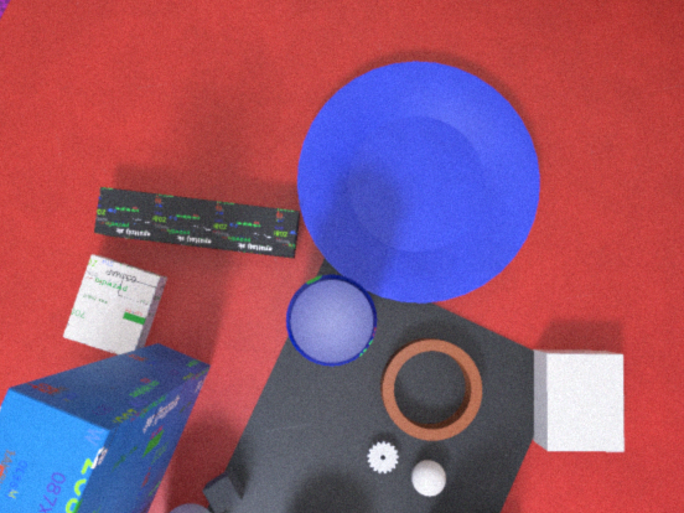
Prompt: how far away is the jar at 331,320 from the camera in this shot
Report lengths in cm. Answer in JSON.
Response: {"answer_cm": 47.0}

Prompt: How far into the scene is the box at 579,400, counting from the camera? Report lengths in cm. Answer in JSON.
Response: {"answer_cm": 57.3}

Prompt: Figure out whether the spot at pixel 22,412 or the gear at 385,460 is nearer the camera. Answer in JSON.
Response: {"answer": "spot at pixel 22,412"}

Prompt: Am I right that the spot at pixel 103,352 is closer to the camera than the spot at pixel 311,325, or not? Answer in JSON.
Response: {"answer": false}

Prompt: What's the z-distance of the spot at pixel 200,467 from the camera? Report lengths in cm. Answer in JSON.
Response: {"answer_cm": 59.6}

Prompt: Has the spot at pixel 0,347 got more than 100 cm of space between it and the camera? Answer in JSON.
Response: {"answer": false}

